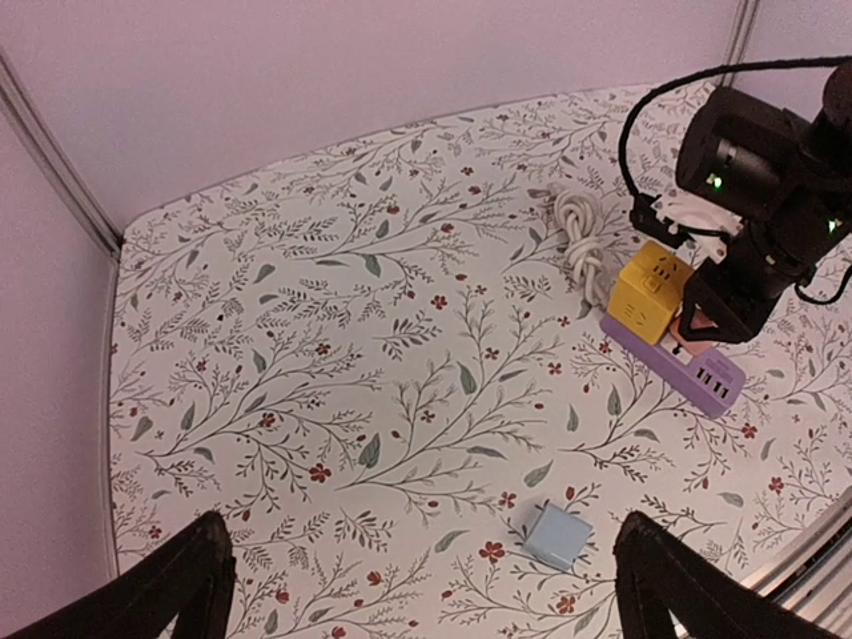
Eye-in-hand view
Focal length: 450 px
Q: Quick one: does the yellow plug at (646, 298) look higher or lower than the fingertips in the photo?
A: In the photo, the yellow plug at (646, 298) appears higher than the fingertips.
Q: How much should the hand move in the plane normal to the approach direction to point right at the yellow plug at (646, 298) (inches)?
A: The gripper should go 7.4 in to the right and 2.0 in down.
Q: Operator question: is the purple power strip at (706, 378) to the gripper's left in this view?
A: no
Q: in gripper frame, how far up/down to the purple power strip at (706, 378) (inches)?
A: Move the gripper 4.8 in down.
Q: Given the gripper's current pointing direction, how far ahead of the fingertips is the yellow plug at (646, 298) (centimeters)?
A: 26.3 cm or so.
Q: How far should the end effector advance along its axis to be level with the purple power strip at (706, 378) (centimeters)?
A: 24.3 cm forward.
